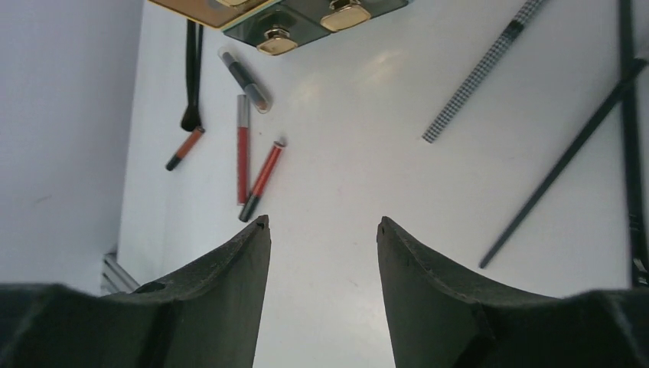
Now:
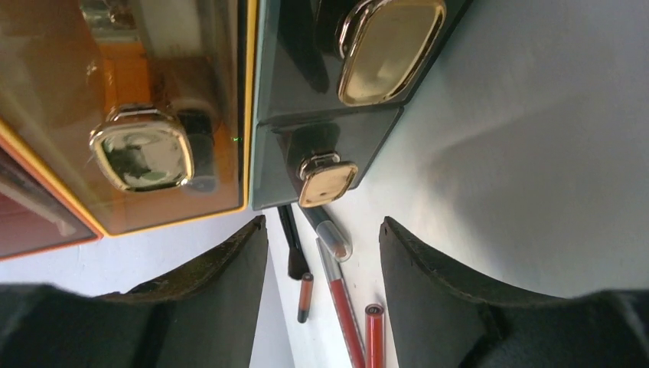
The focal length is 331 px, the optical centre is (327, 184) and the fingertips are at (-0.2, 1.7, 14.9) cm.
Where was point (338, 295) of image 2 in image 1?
[241, 139]
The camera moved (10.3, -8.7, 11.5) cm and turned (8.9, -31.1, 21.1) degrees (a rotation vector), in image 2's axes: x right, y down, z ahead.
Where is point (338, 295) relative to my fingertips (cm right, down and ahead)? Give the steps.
Match in image 1: (241, 139)
Lens distortion: small
Without the rotation = (241, 139) rotated by (-8.9, 31.1, -21.1) degrees = (421, 191)
Parallax in y = 191 - 295 = -104 px
Pixels from centre = 191 - 184 = 7 px
Depth = (focal length * move down - pixels from centre * move ahead) / parallax = (331 * (-8.7) - 7 * 11.5) / (-104) = (-2879.7 - 80.5) / (-104) = -2960.2 / (-104) = 28.5 cm
Right of the camera = (x - centre x) * depth / focal length = (338 - 327) * 28.5 / 331 = 0.9 cm
Down from the camera = (y - centre y) * depth / focal length = (295 - 184) * 28.5 / 331 = 9.6 cm
Offset = (right, down, depth) - fingertips = (0.9, 9.6, 28.5) - (-0.2, 1.7, 14.9) = (1.1, 7.9, 13.6) cm
If I closed now, would that point be between the fingertips? no
